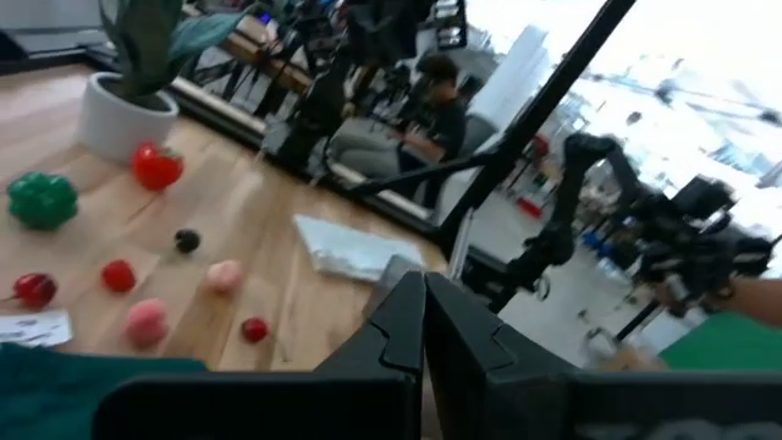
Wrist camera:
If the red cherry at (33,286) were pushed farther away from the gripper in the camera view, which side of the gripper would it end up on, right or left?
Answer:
left
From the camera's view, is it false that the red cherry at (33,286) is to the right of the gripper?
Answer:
yes
